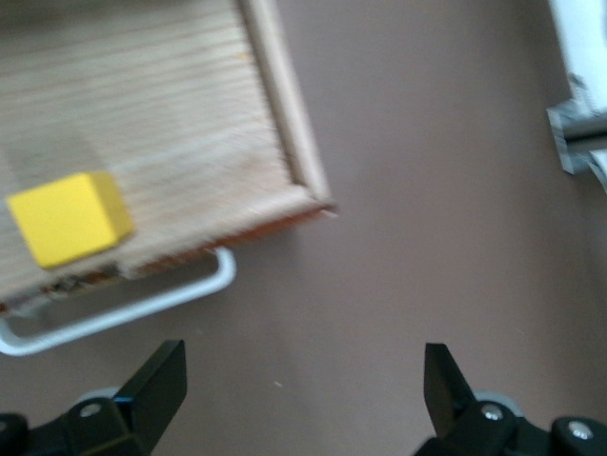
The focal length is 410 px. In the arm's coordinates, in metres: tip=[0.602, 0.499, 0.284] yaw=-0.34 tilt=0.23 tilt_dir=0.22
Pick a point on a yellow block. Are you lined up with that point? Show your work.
Yellow block: at (71, 218)
Going straight down, the gripper lands at: (273, 261)
Offset right in the picture ≈ -0.136 m
Offset up in the picture ≈ 0.054 m
Picture right, in the arm's axes = (cos(yaw), sin(yaw)) = (cos(-0.34), sin(-0.34)) = (0.943, -0.333)
Picture up, in the arm's axes = (-sin(yaw), cos(yaw)) = (0.333, 0.943)
Move = offset right · picture right + offset up · picture up = -0.136 · (0.943, -0.333) + 0.054 · (0.333, 0.943) = (-0.110, 0.096) m
Target = tip + move = (0.602, 0.499) + (-0.110, 0.096) = (0.492, 0.595) m
Distance to move = √((-0.110)² + 0.096²) = 0.146 m
Lined up (within 0.02 m)? 0.146 ≥ 0.02, so no
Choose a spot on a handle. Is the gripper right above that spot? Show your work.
Handle: at (166, 298)
Going straight down, the gripper lands at: (273, 261)
Offset right in the picture ≈ -0.084 m
Offset up in the picture ≈ -0.005 m
Picture right, in the arm's axes = (cos(yaw), sin(yaw)) = (cos(-0.34), sin(-0.34)) = (0.943, -0.333)
Picture up, in the arm's axes = (-sin(yaw), cos(yaw)) = (0.333, 0.943)
Move = offset right · picture right + offset up · picture up = -0.084 · (0.943, -0.333) + (-0.005) · (0.333, 0.943) = (-0.081, 0.023) m
Target = tip + move = (0.602, 0.499) + (-0.081, 0.023) = (0.521, 0.522) m
Distance to move = √((-0.081)² + 0.023²) = 0.084 m
Lined up (within 0.02 m)? 0.084 ≥ 0.02, so no
